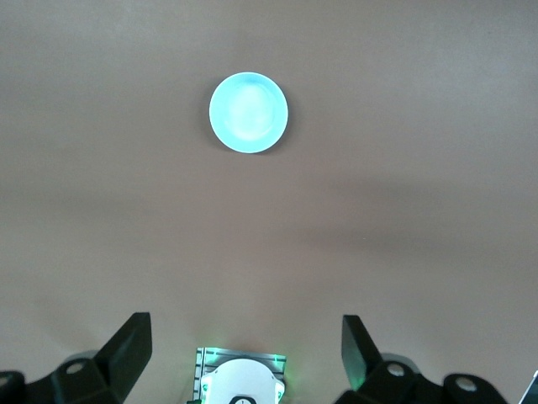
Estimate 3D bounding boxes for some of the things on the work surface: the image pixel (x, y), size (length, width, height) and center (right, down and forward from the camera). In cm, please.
light blue bowl: [249, 112], [12.3, 12.0, 2.0], [-3.2, -14.3, 52.8] cm

